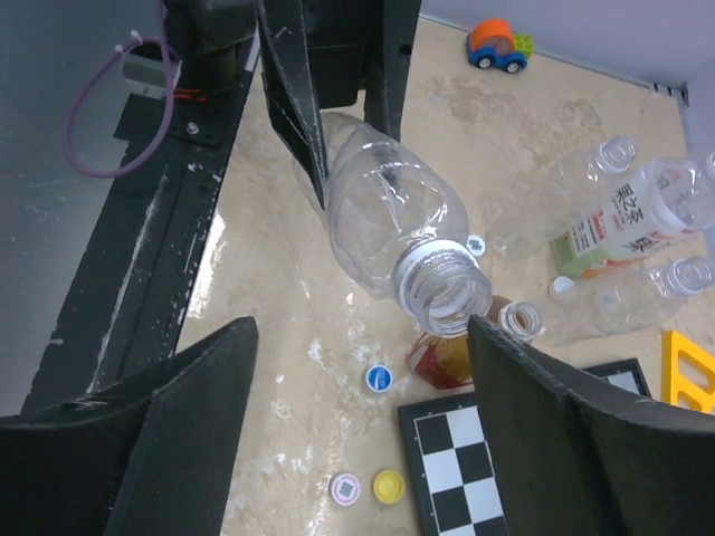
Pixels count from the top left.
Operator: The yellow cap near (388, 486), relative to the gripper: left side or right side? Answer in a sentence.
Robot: From the hand's current position, the yellow cap near (388, 486) is to the right.
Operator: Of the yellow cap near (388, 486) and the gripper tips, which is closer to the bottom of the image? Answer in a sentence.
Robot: The yellow cap near (388, 486) is closer to the bottom edge than the gripper tips.
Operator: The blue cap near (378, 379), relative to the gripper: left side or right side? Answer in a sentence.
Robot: From the hand's current position, the blue cap near (378, 379) is to the right.
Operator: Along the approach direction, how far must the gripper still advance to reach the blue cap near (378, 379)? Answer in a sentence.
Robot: Depth-wise, along the approach, the blue cap near (378, 379) lies in front of the fingers by 13.0 cm.
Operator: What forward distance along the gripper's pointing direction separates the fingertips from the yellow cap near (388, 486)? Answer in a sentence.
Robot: Moving straight along its axis, the tool tip reaches the level of the yellow cap near (388, 486) after 3.5 cm.
